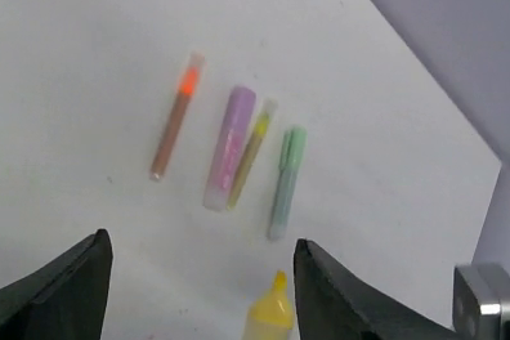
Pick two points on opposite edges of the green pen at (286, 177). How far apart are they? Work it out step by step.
True size ~ 12.0 cm
Edge pixels: (274, 239), (297, 127)
Size in the image = sqrt((297 - 274)**2 + (239 - 127)**2) = 114 px
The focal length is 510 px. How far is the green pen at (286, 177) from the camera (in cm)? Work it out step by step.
Distance from the camera = focal length * true size / size in the image = 510 * 12.0 / 114 = 53.7 cm
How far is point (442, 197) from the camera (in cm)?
72.6
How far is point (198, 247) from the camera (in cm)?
48.1
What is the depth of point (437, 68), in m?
0.684
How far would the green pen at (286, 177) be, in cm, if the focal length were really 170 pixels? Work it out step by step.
Distance from the camera = focal length * true size / size in the image = 170 * 12.0 / 114 = 17.9 cm
